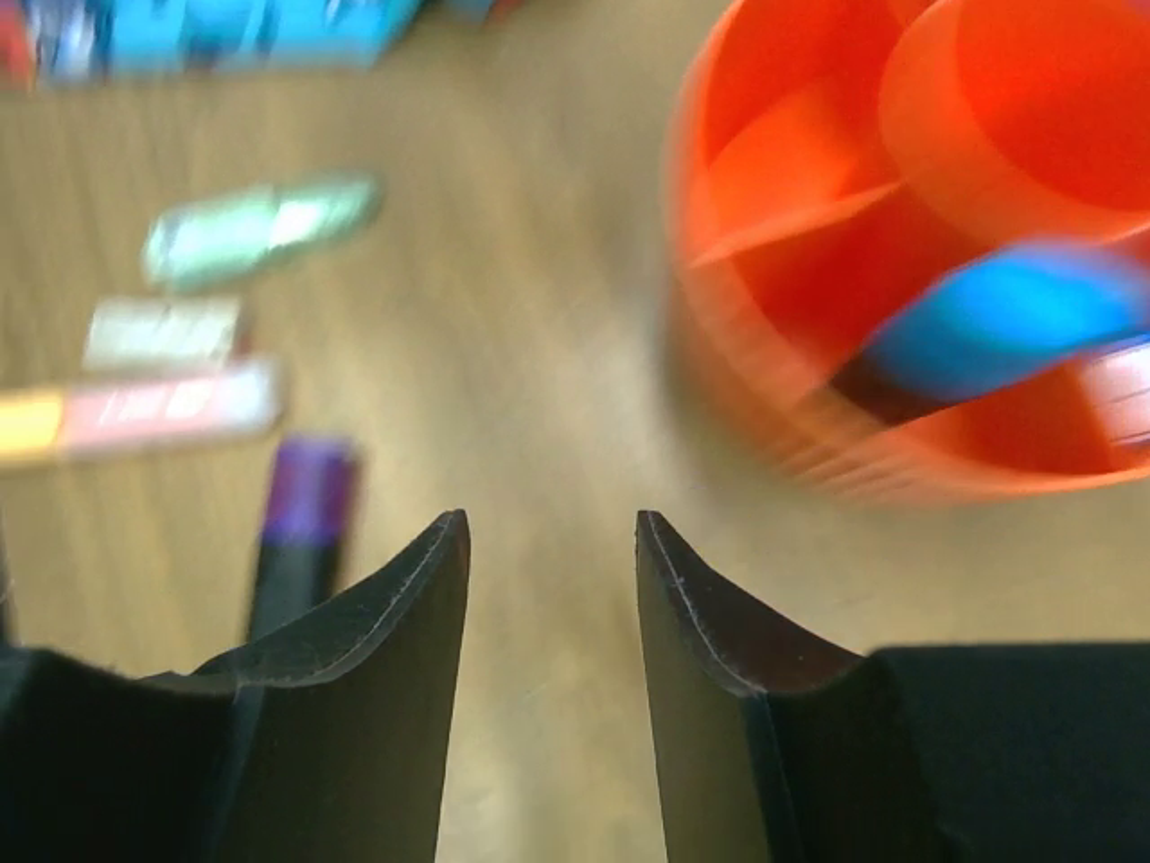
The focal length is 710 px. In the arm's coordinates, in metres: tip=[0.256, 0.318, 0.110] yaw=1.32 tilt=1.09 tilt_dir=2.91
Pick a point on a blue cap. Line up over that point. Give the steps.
Blue cap: at (1008, 315)
Where the gripper would land: (575, 554)
Gap right in the picture ~ 0.088 m
Gap up in the picture ~ 0.036 m
Picture right, in the arm's axes = (cos(yaw), sin(yaw)) = (cos(1.32), sin(1.32)) = (0.248, 0.969)
Picture up, in the arm's axes = (-sin(yaw), cos(yaw)) = (-0.969, 0.248)
Move = gap right * picture right + gap up * picture up = 0.088 * (0.248, 0.969) + 0.036 * (-0.969, 0.248) = (-0.013, 0.094) m
Goal = tip + move = (0.256, 0.318) + (-0.013, 0.094) = (0.243, 0.412) m
Length of the move = sqrt((-0.013)**2 + 0.094**2) = 0.095 m
Lined up to begin with (within 0.02 m)? 0.095 >= 0.02, so no
